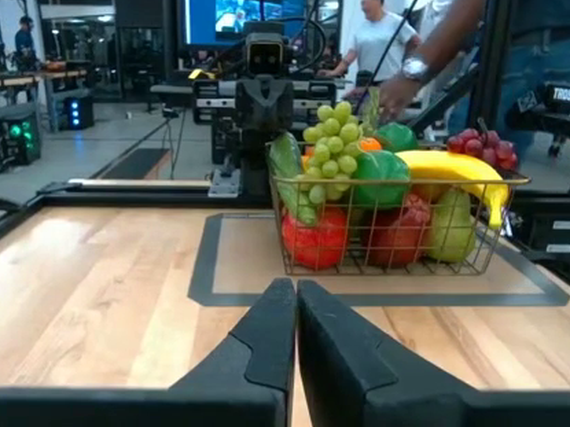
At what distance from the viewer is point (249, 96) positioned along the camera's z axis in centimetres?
53.2

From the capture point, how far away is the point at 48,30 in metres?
5.010

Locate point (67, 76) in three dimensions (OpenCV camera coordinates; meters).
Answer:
(-2.573, -1.628, 5.122)

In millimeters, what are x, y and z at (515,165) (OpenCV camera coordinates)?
(258, -54, 520)

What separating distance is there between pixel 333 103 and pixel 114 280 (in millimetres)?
351

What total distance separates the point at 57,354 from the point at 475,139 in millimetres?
487

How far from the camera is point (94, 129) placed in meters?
5.651

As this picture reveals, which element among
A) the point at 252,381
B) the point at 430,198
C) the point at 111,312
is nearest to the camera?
the point at 252,381

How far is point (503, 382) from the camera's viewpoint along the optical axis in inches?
14.26

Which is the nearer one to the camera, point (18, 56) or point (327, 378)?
point (327, 378)

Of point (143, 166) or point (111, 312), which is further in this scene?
point (143, 166)

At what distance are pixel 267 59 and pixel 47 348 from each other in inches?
16.67

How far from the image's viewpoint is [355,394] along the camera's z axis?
62 millimetres

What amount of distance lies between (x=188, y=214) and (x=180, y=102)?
86.2cm

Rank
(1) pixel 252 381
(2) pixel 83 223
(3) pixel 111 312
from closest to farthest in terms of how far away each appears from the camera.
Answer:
(1) pixel 252 381 → (3) pixel 111 312 → (2) pixel 83 223

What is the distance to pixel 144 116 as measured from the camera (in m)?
6.079

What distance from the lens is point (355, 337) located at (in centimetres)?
7.5

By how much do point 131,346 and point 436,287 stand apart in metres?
0.334

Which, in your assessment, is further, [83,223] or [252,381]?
[83,223]

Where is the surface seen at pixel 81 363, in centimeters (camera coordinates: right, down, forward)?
(-16.9, 12.4, 35.3)

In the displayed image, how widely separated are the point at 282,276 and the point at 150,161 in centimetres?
410.3

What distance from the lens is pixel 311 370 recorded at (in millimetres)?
89

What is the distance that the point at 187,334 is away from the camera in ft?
1.319
